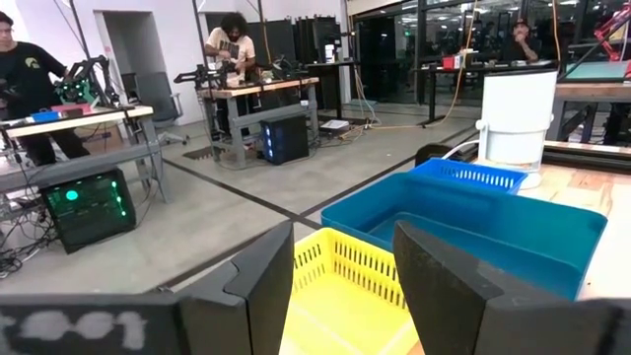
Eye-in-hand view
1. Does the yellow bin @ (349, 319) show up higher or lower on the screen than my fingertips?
Lower.
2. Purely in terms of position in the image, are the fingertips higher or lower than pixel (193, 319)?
Higher.
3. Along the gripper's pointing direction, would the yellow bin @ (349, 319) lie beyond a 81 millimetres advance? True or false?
True.
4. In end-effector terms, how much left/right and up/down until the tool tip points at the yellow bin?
Right by 19 millimetres; down by 167 millimetres.
